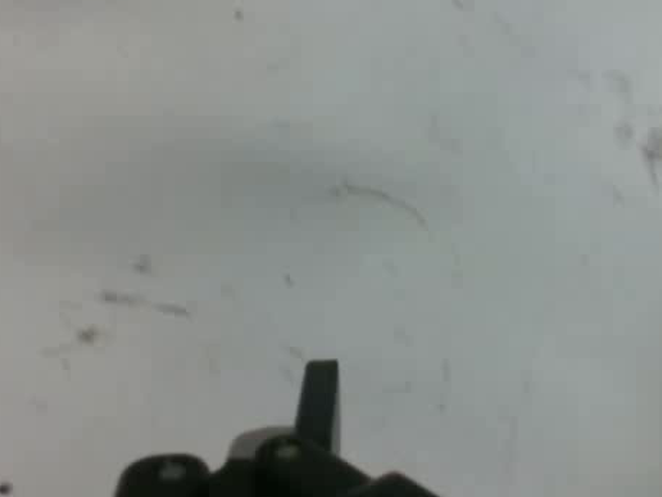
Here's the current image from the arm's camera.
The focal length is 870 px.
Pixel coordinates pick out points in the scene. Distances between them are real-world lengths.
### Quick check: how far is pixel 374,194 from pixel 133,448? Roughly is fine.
Close to 18 cm.

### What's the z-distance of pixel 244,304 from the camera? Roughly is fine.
Maybe 47 cm.

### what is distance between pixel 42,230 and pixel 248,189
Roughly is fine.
Approximately 11 cm.

